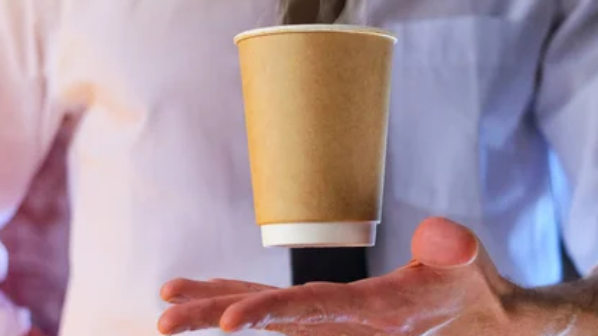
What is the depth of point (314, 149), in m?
0.51
